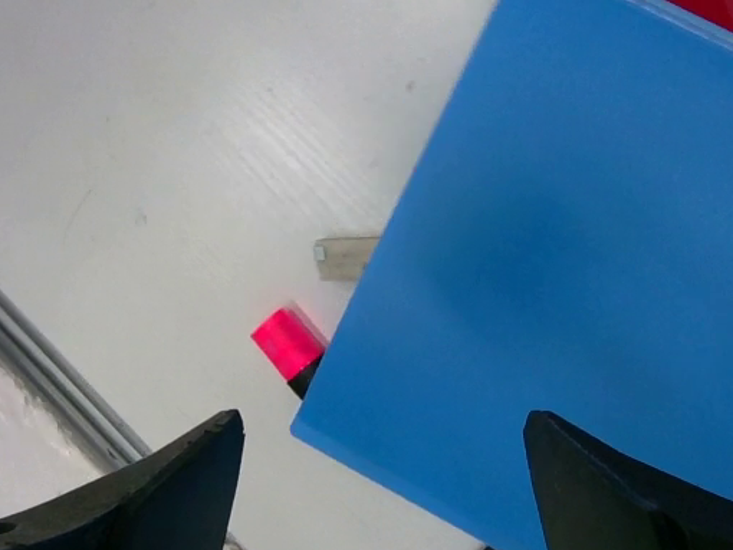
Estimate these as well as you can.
fingertip plane to the blue folder located at (610, 250) ... 3.9 inches.
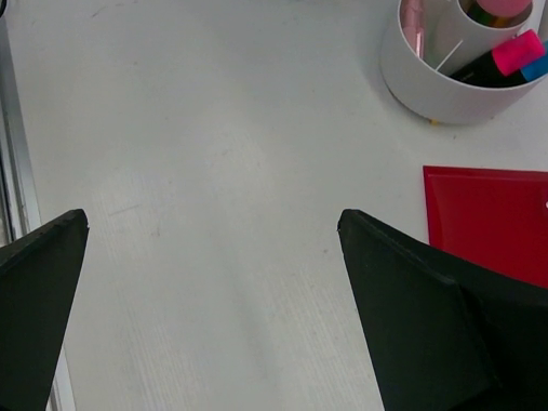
fingertip plane to the pen cup located at (443, 100) ... 8.5 inches.
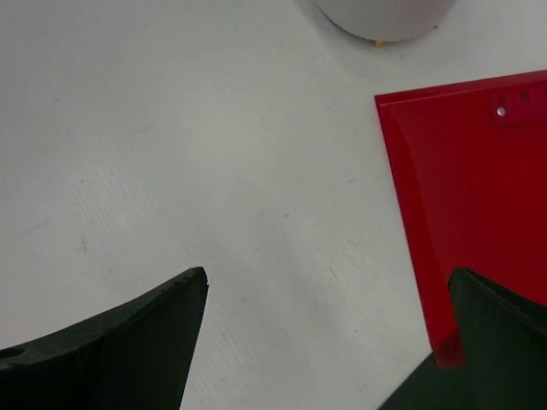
fingertip plane to the pen cup located at (373, 8) ... 9.8 inches.
